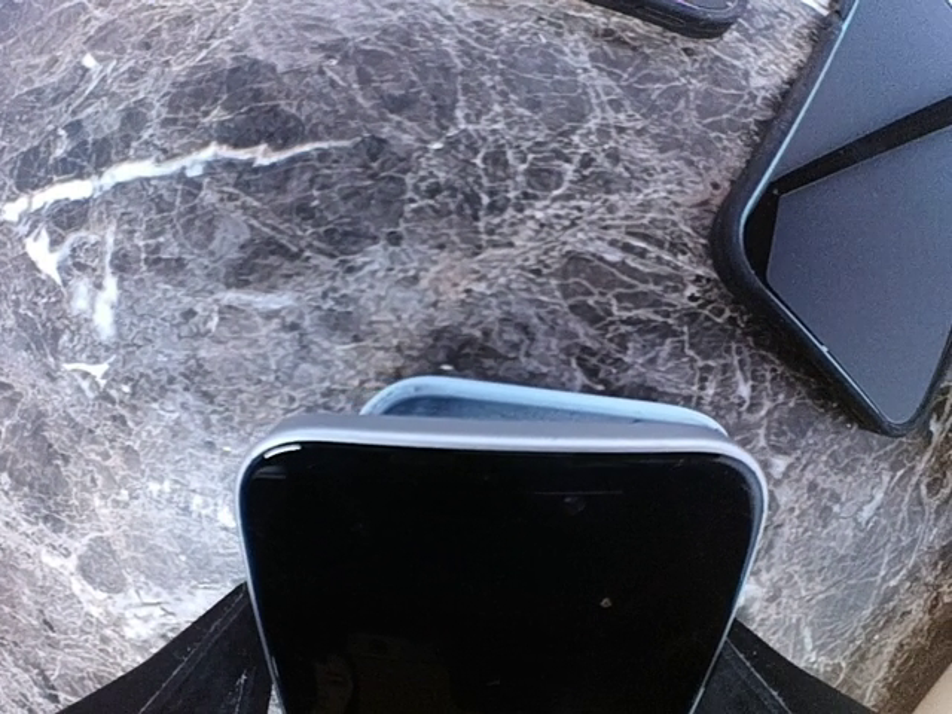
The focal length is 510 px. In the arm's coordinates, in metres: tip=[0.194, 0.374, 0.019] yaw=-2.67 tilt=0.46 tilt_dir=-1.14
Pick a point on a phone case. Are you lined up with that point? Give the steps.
Phone case: pixel (543, 399)
Where the gripper would land: (464, 617)
Error right in the image ≈ 0.016 m
Error up in the image ≈ 0.044 m
Image right, in the arm's axes = (cos(yaw), sin(yaw)) = (cos(-2.67), sin(-2.67)) = (-0.891, -0.454)
Image up, in the arm's axes = (-sin(yaw), cos(yaw)) = (0.454, -0.891)
Move = error right × image right + error up × image up = 0.016 × (-0.891, -0.454) + 0.044 × (0.454, -0.891) = (0.006, -0.046) m
New position = tip + move = (0.194, 0.374) + (0.006, -0.046) = (0.200, 0.328) m
Distance to move = √(0.006² + (-0.046)²) = 0.046 m
Lined up (within 0.02 m)? 0.046 ≥ 0.02, so no
